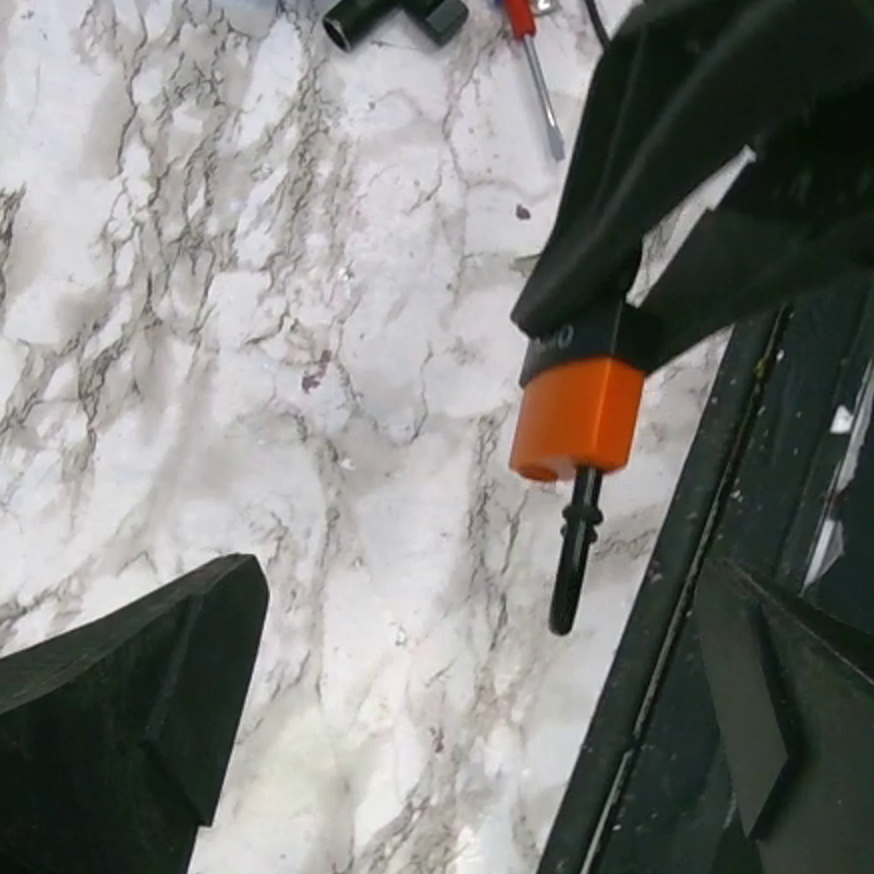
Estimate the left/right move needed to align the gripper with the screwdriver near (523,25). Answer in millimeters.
right by 12 mm
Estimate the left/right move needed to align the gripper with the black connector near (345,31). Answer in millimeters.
left by 83 mm
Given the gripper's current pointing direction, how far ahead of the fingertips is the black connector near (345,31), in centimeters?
36.5 cm
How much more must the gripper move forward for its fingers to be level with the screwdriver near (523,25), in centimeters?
38.9 cm
